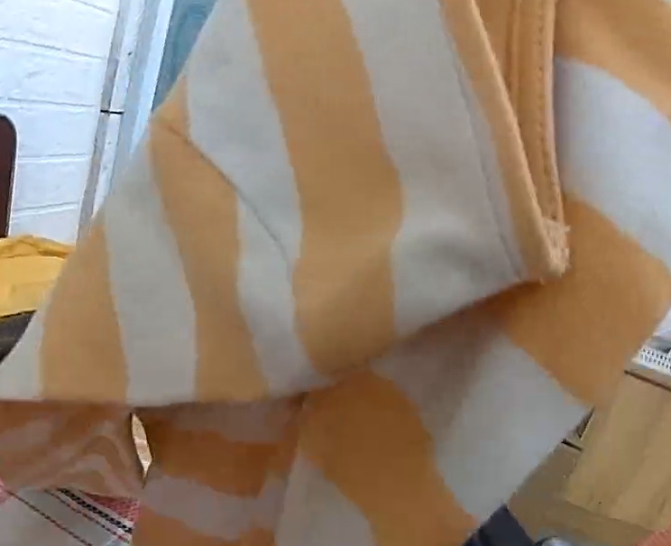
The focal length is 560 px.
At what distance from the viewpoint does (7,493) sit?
0.327 meters

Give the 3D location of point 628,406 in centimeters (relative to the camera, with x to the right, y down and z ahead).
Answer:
(72.9, 29.8, 118.2)

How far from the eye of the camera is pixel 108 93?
30.37 inches

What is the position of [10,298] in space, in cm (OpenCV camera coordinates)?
(-35.4, 2.7, 53.4)

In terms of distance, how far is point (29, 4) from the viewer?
1.791ft

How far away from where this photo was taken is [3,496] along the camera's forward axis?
12.69 inches

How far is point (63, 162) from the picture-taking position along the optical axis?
2.349ft

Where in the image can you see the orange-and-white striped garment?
(381, 189)

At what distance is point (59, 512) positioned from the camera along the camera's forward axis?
0.338 meters

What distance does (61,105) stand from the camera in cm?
67.2

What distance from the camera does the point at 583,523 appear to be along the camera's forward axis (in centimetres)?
124.6
